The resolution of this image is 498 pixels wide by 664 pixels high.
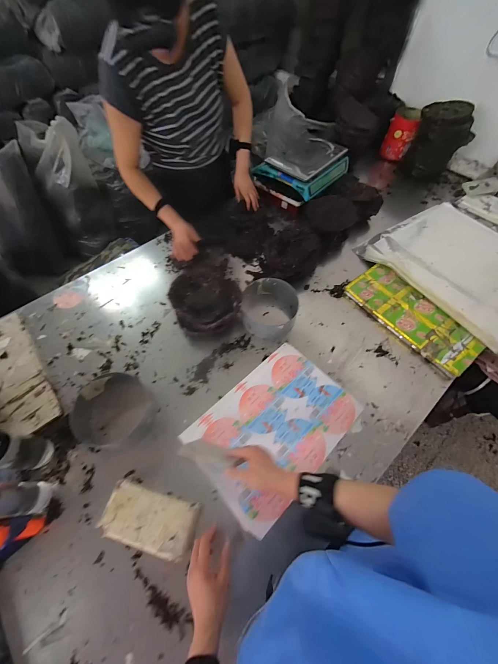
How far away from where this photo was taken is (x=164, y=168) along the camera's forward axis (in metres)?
0.91

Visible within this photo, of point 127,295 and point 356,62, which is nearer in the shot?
point 127,295

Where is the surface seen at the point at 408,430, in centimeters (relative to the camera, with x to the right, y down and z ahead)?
(44.7, 27.7, 69.9)

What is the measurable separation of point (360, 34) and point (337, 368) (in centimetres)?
165.4

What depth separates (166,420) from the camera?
0.70 m

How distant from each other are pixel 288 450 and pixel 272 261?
0.63 m

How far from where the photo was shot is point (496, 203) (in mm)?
1189

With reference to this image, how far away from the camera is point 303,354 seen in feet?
2.71

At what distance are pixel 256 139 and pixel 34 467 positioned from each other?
2.28 meters

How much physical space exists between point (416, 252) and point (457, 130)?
1.775 ft

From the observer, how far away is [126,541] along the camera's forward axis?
0.54 metres

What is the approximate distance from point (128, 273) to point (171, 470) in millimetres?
729

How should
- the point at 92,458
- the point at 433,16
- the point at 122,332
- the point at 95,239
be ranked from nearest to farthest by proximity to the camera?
the point at 92,458 → the point at 122,332 → the point at 433,16 → the point at 95,239

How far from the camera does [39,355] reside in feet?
2.57

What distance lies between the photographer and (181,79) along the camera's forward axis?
2.262 feet

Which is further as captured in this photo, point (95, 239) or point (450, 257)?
point (95, 239)

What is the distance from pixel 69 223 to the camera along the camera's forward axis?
1.66m

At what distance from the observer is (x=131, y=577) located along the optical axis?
54.6 cm

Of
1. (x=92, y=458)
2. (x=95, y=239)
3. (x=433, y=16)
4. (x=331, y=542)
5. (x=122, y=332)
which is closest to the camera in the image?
(x=331, y=542)

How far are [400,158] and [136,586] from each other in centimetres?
203.1

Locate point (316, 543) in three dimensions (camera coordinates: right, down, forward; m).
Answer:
(0.150, 0.472, 0.556)

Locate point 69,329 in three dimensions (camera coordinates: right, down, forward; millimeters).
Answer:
(-605, -8, 838)

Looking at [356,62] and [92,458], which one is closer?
[92,458]
